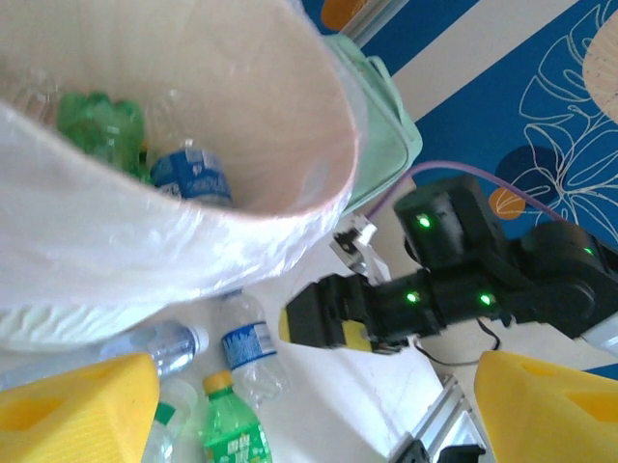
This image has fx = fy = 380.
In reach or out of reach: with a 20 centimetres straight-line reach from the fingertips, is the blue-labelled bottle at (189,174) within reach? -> no
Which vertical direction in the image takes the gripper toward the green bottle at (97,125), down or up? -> up
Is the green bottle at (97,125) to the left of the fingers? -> yes
